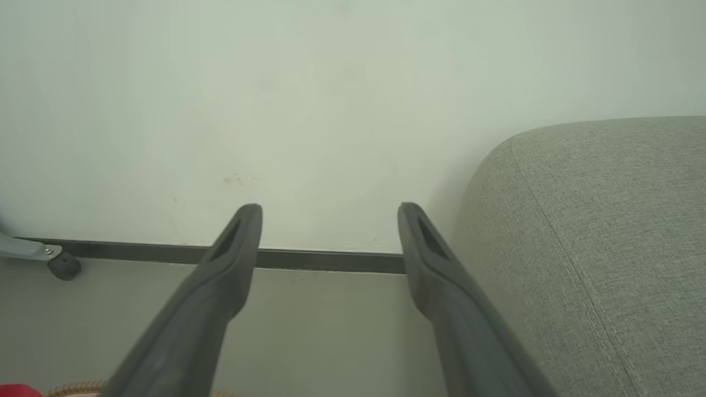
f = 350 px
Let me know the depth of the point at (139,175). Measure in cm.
I'd estimate 59.8 cm.
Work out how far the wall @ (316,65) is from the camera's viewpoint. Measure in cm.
The depth is 44.0 cm.
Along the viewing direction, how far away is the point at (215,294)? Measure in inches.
Roughly 3.1 in.
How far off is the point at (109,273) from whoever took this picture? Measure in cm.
Its depth is about 71.5 cm.
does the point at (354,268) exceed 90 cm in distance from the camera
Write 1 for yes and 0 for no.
0
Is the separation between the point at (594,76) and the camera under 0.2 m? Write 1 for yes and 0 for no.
0
